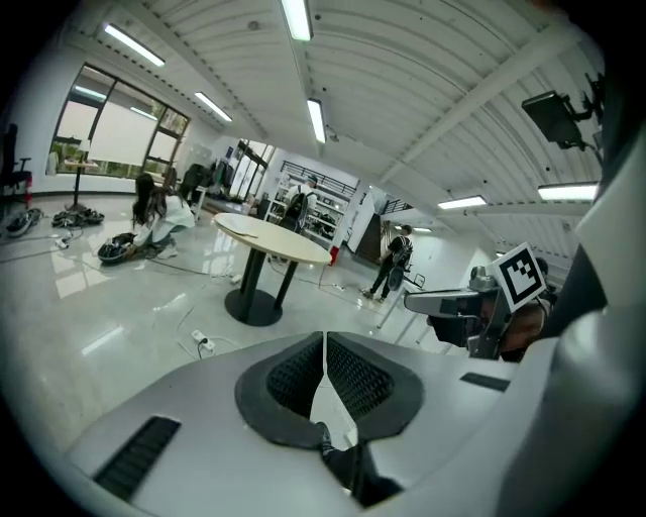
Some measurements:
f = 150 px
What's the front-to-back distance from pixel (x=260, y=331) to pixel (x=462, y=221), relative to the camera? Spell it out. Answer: eight feet
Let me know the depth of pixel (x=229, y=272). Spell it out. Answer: six feet
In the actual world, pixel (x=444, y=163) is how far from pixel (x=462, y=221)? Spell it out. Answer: nine feet
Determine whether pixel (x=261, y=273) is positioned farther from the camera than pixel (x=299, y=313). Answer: yep
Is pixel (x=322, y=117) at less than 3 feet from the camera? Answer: nope
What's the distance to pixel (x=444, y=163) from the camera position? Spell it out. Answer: seven feet
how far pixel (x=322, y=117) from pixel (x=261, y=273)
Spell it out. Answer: nine feet
